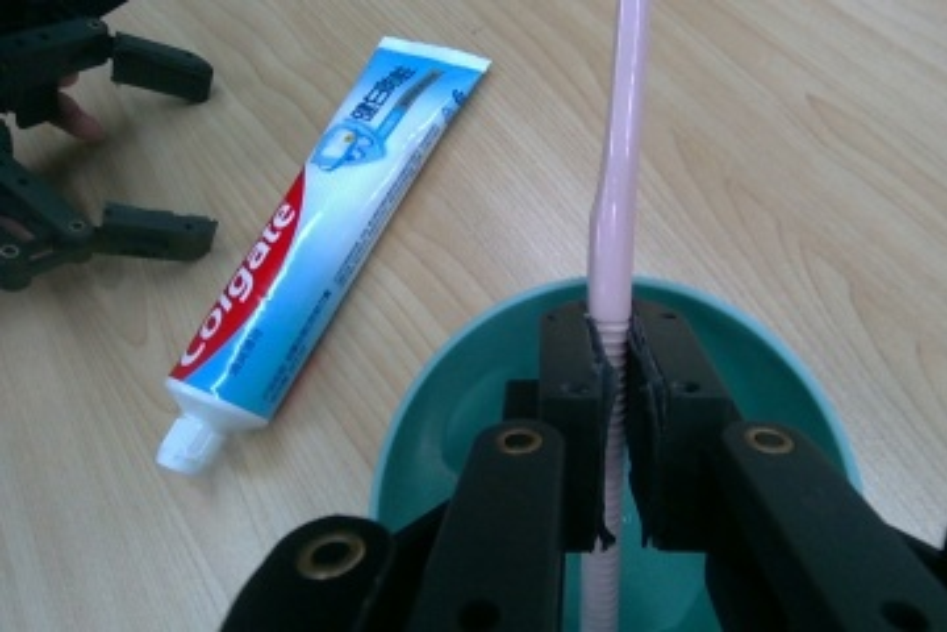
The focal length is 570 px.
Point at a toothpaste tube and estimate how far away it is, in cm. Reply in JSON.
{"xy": [261, 330], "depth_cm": 20.7}
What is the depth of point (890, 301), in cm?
20.6
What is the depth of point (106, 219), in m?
0.221
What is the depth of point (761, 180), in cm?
23.2
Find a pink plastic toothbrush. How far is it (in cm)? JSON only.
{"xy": [614, 211], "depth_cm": 9.3}
